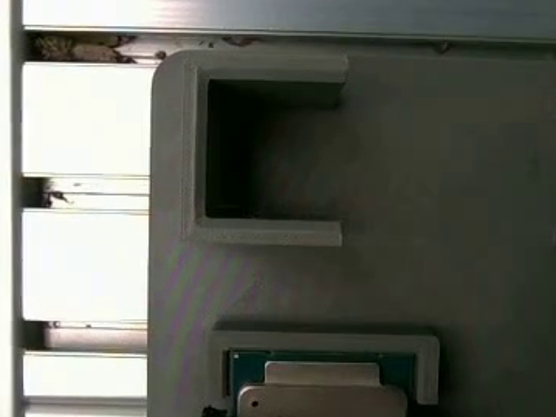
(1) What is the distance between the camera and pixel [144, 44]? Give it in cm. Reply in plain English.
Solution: Along the camera's viewing axis, pixel [144, 44] is 17.0 cm out.
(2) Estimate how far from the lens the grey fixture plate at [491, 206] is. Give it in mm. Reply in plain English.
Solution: Looking through the camera, the grey fixture plate at [491, 206] is about 161 mm away.
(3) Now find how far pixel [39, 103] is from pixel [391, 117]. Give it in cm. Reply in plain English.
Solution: From pixel [391, 117] to pixel [39, 103] it is 9.5 cm.
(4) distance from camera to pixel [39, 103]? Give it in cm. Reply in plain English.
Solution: Pixel [39, 103] is at a depth of 16.8 cm.
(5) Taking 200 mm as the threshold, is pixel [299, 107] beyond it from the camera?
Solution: nope
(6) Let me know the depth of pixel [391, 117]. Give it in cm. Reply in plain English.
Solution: From the viewpoint of this photo, pixel [391, 117] is 16.1 cm away.
